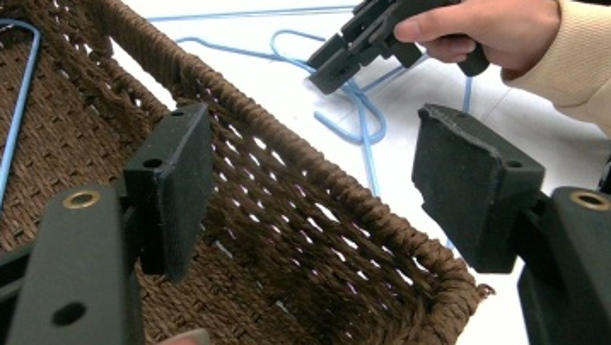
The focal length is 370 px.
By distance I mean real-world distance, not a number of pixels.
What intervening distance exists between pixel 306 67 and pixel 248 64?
2.20 inches

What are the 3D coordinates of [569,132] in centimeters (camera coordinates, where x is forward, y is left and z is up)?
(37.6, -26.2, 4.0)

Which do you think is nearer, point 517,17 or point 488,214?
point 488,214

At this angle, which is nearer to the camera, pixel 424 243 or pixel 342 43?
pixel 424 243

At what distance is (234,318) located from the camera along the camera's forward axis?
0.206 metres

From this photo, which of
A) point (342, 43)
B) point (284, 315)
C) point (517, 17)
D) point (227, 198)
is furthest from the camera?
point (342, 43)

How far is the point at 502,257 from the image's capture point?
8.7 cm

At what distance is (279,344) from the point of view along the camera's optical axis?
20.4cm

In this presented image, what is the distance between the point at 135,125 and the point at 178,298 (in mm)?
111

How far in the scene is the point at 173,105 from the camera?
294 mm

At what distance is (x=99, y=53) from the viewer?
8.99 inches

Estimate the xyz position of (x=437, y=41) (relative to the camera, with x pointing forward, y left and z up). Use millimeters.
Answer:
(298, -106, 105)

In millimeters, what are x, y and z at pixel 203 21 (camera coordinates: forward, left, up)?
(374, 105, 156)

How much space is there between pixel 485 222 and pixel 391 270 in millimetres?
60

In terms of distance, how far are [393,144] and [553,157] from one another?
0.157 meters

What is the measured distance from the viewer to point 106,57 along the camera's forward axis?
0.229 meters

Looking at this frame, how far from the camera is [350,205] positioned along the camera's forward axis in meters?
0.134

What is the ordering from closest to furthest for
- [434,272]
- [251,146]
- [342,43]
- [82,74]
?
[434,272] → [251,146] → [82,74] → [342,43]

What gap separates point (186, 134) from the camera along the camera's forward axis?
0.091m

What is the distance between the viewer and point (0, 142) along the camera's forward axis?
242mm

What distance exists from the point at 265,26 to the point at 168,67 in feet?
0.779

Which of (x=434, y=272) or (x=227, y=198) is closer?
(x=434, y=272)
